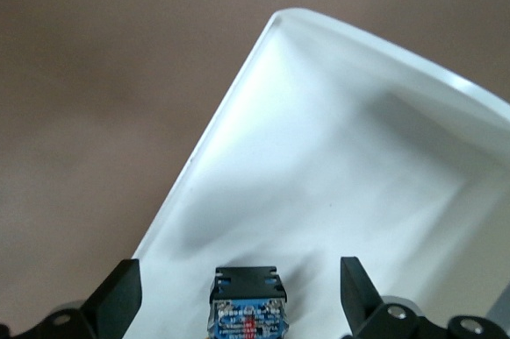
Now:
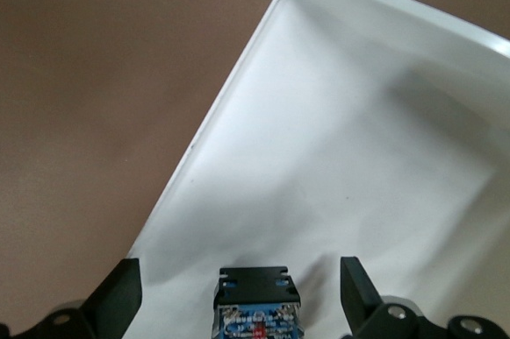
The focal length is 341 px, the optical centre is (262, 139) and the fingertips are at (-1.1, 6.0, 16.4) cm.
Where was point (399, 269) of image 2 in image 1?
[379, 267]
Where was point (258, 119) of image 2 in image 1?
[250, 135]
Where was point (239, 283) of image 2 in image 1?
[232, 281]
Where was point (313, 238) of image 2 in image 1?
[300, 241]
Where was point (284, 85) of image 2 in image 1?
[274, 104]
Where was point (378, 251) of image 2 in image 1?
[360, 252]
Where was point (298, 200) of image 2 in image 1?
[286, 207]
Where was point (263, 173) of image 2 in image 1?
[255, 183]
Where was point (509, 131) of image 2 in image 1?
[478, 148]
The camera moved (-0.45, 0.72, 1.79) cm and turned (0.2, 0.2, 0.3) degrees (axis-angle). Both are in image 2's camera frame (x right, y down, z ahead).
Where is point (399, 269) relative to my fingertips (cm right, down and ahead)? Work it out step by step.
Same point in image 1: (379, 267)
Lens distortion: small
Corrected for the turn = (379, 267) rotated by (-0.2, -0.2, -0.3) degrees = (378, 268)
Disparity in x = 378 − 399 = -21 px
Pixels from centre = 378 − 262 = 116 px
Depth = (focal length × move right − pixels from centre × move ahead) / disparity = (341 × (-0.45) − 116 × 1.79) / (-21) = (-153.45 − 207.64) / (-21) = -361.09 / (-21) = 17.2 cm
Right of the camera = (x − centre x) × depth / focal length = (399 − 262) × 17.2 / 341 = 6.9 cm
Down from the camera = (y − centre y) × depth / focal length = (269 − 139) × 17.2 / 341 = 6.6 cm
From the fingertips = (right, down, depth) − fingertips = (6.9, 6.6, 17.2) − (-1.1, 6.0, 16.4) = (8.0, 0.6, 0.8) cm
Between the fingers? no
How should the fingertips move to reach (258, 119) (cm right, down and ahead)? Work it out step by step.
Same point in image 1: (250, 135)
Lens distortion: small
Corrected for the turn = (250, 135) rotated by (-0.2, -0.2, -0.3) degrees = (249, 136)
Disparity in y = 136 − 119 = 17 px
Pixels from centre = 136 − 139 = -3 px
Depth = (focal length × move down − pixels from centre × move ahead) / disparity = (341 × 0.72 − (-3) × 1.79) / 17 = (245.52 − (-5.37)) / 17 = 250.89 / 17 = 14.8 cm
Right of the camera = (x − centre x) × depth / focal length = (258 − 262) × 14.8 / 341 = -0.2 cm
Down from the camera = (y − centre y) × depth / focal length = (119 − 139) × 14.8 / 341 = -0.9 cm
From the fingertips = (right, down, depth) − fingertips = (-0.2, -0.9, 14.8) − (-1.1, 6.0, 16.4) = (0.9, -6.9, -1.6) cm
Between the fingers? no
